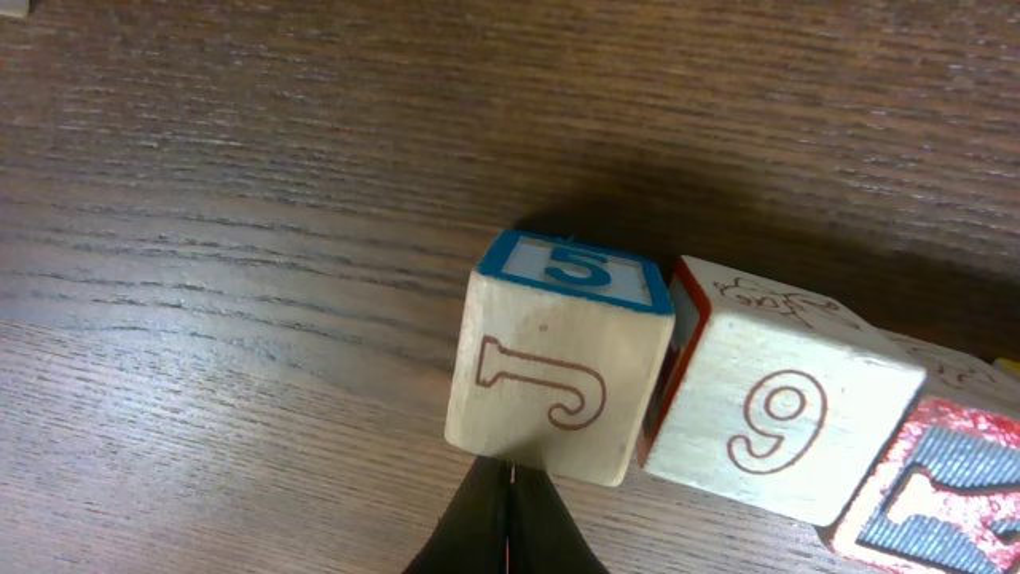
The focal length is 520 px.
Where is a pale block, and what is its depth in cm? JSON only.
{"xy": [568, 310], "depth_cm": 7.3}
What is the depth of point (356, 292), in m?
0.111
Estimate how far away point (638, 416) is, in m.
0.076
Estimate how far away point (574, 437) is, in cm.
7.8
